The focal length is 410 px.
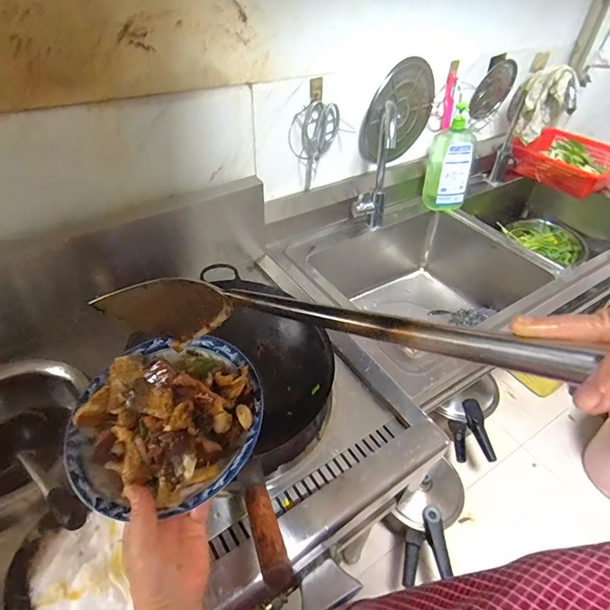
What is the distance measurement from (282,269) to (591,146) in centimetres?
110.8

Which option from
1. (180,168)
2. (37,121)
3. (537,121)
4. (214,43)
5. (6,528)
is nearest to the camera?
(6,528)

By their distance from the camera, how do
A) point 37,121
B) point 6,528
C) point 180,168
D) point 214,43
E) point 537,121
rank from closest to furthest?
1. point 6,528
2. point 37,121
3. point 214,43
4. point 180,168
5. point 537,121

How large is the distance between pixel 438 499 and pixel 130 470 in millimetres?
1081

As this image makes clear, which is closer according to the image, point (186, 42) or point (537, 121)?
point (186, 42)

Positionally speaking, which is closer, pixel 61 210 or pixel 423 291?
pixel 61 210

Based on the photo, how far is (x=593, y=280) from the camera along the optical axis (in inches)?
41.66

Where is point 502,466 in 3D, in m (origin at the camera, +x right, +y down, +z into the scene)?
(0.639, 0.524, 1.321)

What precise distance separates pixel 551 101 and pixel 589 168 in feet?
1.122

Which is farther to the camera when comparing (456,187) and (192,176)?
(456,187)

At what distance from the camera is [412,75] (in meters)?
1.032

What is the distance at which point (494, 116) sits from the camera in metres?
1.308

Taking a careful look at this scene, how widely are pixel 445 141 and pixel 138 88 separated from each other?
0.820 metres

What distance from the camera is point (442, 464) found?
128.0 centimetres

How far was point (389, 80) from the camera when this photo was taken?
3.331 feet

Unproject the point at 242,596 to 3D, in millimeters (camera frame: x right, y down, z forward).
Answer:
(-80, 371, 519)

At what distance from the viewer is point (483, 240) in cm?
116.5

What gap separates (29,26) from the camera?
1.979 feet

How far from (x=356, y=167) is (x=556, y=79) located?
0.560 metres

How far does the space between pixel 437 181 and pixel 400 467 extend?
0.861 m

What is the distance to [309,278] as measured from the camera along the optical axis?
38.69 inches

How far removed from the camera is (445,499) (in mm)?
1238

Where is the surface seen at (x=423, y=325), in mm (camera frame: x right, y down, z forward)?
(78, 14, 268)
